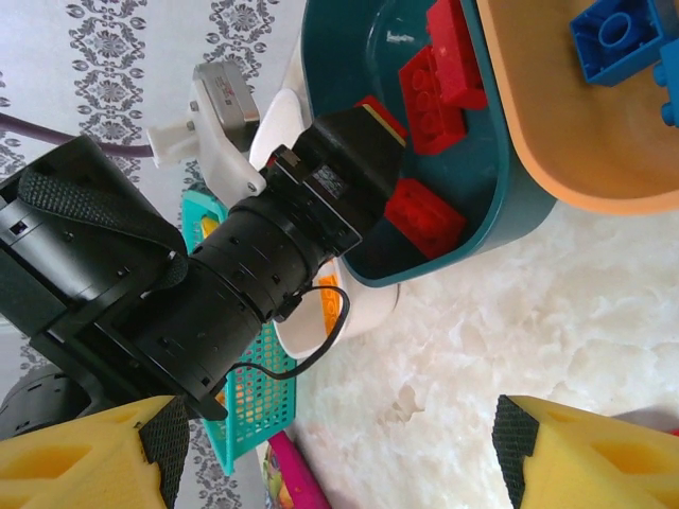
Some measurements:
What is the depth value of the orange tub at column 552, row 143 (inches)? Roughly 6.9 inches.
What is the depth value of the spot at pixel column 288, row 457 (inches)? Roughly 21.8 inches.
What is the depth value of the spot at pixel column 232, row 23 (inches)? Roughly 18.3 inches.
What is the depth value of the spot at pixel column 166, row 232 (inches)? Roughly 7.0 inches.
